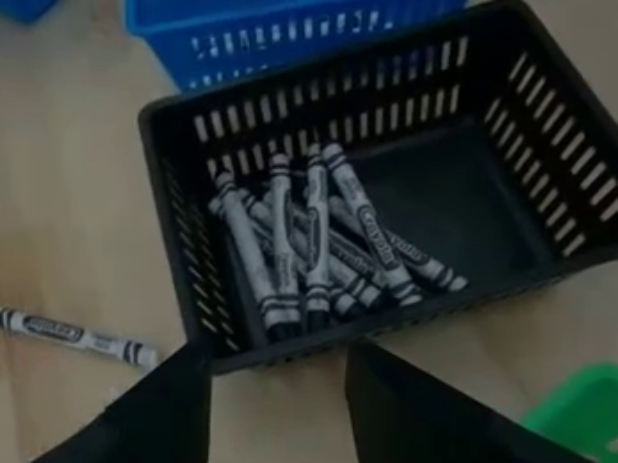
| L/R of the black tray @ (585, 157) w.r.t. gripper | Right |
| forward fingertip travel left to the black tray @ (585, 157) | 11 centimetres |
